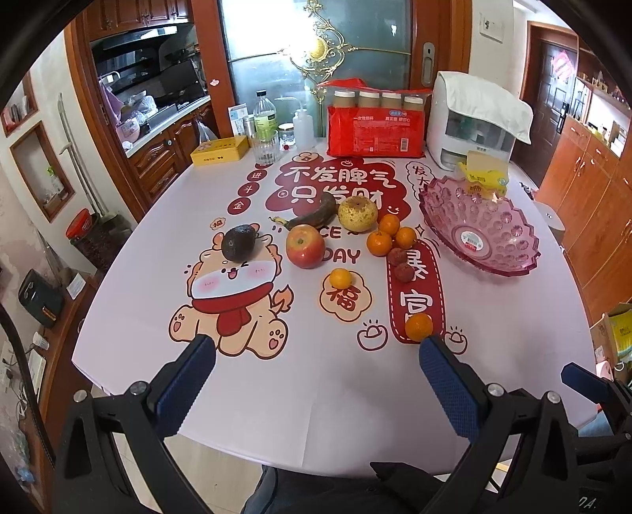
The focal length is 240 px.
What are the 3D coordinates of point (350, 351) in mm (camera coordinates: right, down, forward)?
(50, 115, 319)

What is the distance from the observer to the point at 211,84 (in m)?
0.62

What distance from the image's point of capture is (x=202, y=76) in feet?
4.91

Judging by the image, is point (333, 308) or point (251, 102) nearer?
point (333, 308)

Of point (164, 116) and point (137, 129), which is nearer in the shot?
point (137, 129)

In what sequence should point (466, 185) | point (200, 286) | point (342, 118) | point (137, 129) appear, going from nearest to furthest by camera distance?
1. point (200, 286)
2. point (466, 185)
3. point (342, 118)
4. point (137, 129)

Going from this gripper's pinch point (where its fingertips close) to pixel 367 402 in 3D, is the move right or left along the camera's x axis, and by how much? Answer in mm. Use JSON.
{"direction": "right", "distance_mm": 69}

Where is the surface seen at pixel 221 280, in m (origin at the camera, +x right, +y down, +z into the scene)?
(-0.165, 0.021, 0.408)

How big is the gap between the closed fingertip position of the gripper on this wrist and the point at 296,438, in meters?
0.21

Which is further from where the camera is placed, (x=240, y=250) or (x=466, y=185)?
(x=466, y=185)

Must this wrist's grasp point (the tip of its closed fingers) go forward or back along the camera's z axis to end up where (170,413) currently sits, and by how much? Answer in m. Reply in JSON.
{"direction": "back", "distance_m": 0.067}

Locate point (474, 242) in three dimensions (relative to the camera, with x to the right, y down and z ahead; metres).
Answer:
(0.328, -0.054, 0.420)

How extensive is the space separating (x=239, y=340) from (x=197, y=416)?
0.442 ft

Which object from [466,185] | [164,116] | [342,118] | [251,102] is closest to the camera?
[466,185]

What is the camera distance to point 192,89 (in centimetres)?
151.3

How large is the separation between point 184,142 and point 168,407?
6.624 feet

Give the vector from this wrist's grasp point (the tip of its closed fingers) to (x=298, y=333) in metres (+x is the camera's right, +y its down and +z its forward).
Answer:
(-0.022, 0.058, 0.210)

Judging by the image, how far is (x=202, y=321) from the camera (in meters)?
0.36

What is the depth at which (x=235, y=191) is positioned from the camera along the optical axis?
57.8 centimetres

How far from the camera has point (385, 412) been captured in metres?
0.26

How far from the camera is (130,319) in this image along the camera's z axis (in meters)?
0.36

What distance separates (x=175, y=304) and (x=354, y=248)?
0.34 m

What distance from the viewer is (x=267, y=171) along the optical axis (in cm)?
62.6

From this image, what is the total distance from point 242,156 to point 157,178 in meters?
1.06

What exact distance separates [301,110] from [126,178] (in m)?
1.08

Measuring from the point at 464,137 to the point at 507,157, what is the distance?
16.2cm

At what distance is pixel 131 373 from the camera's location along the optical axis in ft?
0.98
